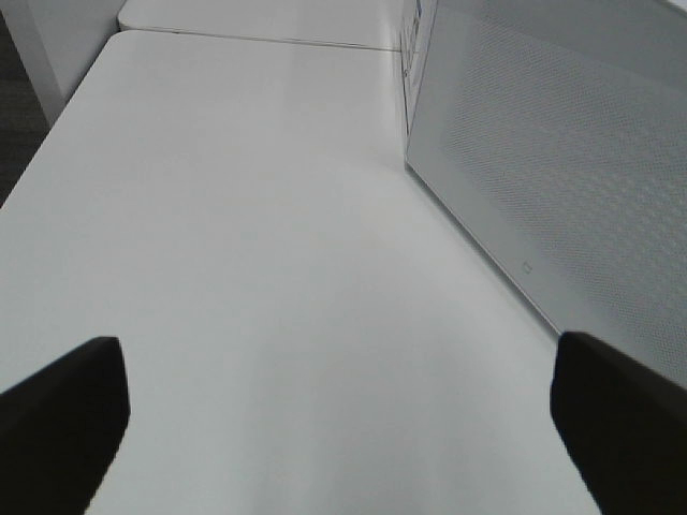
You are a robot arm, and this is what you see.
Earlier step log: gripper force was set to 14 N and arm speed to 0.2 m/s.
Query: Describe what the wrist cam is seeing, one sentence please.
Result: A mostly bare white surface with a grey perforated panel standing on the right, and two dark gripper fingers at the bottom corners.
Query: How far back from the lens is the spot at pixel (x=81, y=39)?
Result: Around 0.566 m.
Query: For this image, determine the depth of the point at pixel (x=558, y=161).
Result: Around 0.325 m.
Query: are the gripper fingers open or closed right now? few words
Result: Open, spread wide apart
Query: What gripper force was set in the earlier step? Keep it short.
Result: 14 N
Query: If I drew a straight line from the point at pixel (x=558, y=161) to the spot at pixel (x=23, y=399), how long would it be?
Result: Around 0.309 m.
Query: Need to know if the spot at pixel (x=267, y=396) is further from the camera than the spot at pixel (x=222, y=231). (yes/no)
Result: No.
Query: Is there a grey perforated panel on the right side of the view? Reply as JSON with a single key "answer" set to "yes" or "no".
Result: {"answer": "yes"}
